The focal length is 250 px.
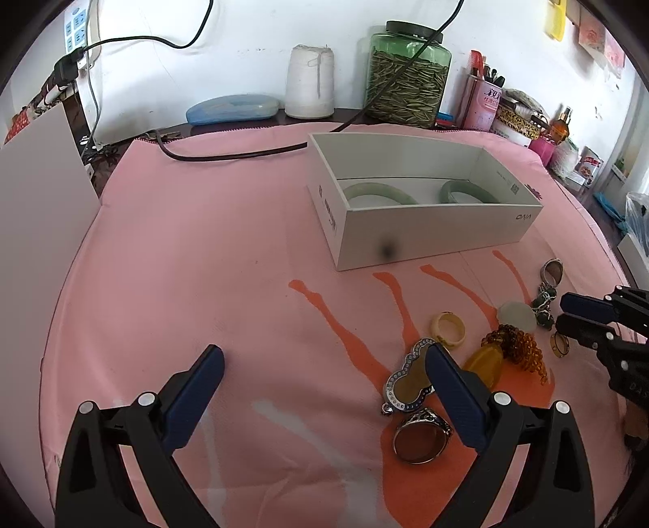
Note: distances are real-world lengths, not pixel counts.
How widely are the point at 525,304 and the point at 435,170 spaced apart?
148mm

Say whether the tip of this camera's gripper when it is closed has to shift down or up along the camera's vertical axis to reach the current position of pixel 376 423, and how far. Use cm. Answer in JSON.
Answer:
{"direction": "down", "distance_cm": 3.2}

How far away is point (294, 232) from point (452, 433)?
0.502 feet

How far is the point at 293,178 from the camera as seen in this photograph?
0.205 metres

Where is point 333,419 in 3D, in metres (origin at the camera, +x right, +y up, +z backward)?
(0.003, -0.064, -0.099)

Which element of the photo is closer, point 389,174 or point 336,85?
point 389,174

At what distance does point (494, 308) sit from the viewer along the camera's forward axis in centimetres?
13.9

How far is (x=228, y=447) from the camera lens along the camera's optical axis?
0.284ft

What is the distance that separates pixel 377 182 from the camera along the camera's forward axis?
0.204 m

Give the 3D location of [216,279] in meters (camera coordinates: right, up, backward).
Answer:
(-0.065, -0.002, -0.139)

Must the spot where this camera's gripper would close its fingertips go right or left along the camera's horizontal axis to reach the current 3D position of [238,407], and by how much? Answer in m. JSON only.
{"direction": "left", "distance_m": 0.040}

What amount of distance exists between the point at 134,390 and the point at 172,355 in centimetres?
3.2

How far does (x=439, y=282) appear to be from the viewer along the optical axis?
5.85 inches

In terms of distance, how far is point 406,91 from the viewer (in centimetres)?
26.9

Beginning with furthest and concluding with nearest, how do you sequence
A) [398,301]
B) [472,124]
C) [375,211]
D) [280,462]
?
1. [472,124]
2. [398,301]
3. [375,211]
4. [280,462]

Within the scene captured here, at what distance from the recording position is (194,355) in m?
0.111

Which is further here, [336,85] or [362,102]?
[362,102]

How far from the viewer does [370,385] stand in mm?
110

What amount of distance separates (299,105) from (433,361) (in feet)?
1.150

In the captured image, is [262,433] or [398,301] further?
[398,301]

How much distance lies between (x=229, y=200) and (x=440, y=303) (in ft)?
0.563

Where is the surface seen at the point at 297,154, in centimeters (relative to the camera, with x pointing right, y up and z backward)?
(-2.8, 12.3, -23.1)

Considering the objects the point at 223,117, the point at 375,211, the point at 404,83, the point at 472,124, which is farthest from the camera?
the point at 472,124

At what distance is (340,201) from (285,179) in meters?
0.105

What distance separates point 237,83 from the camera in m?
0.296

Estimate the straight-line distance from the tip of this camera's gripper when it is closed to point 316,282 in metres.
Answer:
0.034

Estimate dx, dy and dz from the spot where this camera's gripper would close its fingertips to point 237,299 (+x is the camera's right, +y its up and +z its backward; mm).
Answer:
(-49, 22, -2)
